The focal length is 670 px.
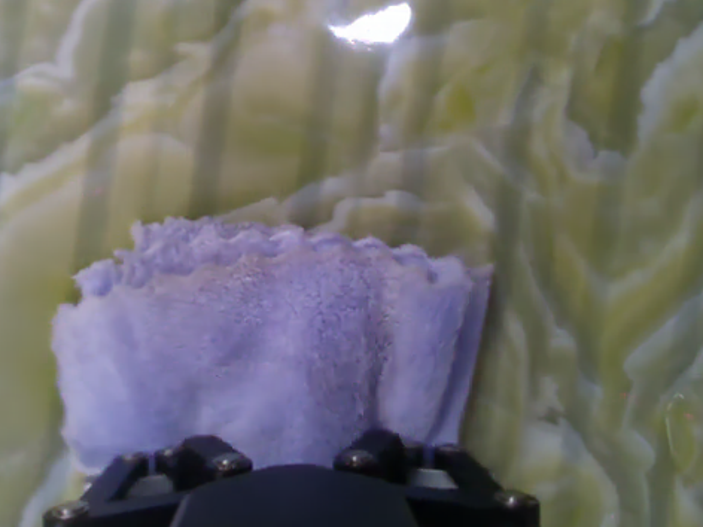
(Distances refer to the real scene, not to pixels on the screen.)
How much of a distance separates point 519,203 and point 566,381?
0.074 meters

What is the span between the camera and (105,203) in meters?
0.251

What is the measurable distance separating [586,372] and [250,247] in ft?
0.489

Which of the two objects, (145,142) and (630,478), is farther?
(630,478)

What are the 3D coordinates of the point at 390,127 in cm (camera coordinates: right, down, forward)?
(1.5, -5.4, 26.5)

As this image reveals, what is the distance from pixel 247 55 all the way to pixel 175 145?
45mm

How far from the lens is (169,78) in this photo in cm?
25.3

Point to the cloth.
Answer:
[274, 352]

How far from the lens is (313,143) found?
10.28 inches

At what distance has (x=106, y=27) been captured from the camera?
0.820 ft

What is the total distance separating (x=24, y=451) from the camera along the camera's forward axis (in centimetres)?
24.8

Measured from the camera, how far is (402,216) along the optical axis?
26.6 centimetres

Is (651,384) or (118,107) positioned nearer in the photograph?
(118,107)

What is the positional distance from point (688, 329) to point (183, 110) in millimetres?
219

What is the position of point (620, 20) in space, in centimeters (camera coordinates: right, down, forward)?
(10.7, -9.7, 27.7)

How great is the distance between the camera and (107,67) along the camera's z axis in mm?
250

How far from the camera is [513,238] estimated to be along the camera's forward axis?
0.272 metres
